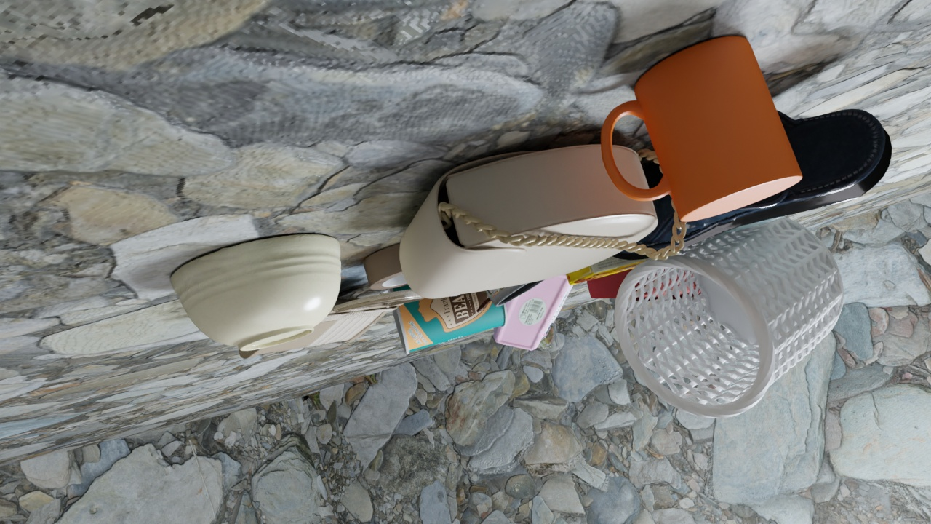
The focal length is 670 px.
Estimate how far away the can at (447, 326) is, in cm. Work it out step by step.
Edge pixels: (399, 335), (503, 306)
Actual size: about 15.0 cm
Apparent size = sqrt((503 - 399)^2 + (335 - 306)^2) = 108 px
Distance from the camera = focal length * actual size / apparent size = 670 * 15.0 / 108 = 93.1 cm
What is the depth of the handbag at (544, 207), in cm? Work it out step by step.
Edge pixels: (398, 257), (655, 205)
Actual size: about 23.1 cm
Apparent size = sqrt((655 - 398)^2 + (257 - 205)^2) = 262 px
Distance from the camera = focal length * actual size / apparent size = 670 * 23.1 / 262 = 59.1 cm
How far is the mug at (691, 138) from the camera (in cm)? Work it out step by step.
Edge pixels: (606, 170), (774, 104)
Actual size: about 11.9 cm
Apparent size = sqrt((774 - 606)^2 + (170 - 104)^2) = 180 px
Distance from the camera = focal length * actual size / apparent size = 670 * 11.9 / 180 = 44.3 cm
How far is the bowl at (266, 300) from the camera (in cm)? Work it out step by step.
Edge pixels: (178, 299), (340, 251)
Actual size: about 15.3 cm
Apparent size = sqrt((340 - 178)^2 + (299 - 251)^2) = 169 px
Distance from the camera = focal length * actual size / apparent size = 670 * 15.3 / 169 = 60.7 cm
